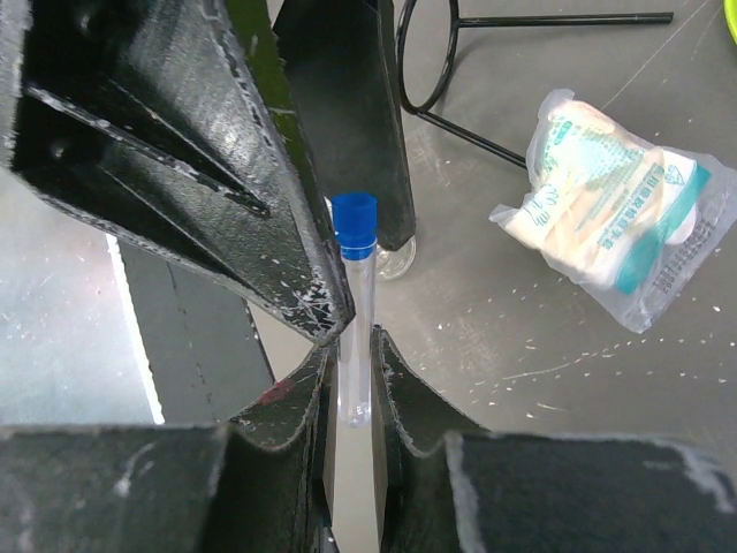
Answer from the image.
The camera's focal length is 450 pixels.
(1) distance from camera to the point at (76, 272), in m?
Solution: Roughly 0.462 meters.
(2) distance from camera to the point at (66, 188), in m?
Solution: Roughly 0.098 meters.
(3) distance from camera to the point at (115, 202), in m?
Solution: Roughly 0.102 meters.
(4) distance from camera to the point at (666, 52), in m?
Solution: Roughly 0.258 meters.
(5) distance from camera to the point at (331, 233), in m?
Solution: Roughly 0.102 meters.
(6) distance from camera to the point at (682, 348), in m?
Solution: Roughly 0.236 meters.
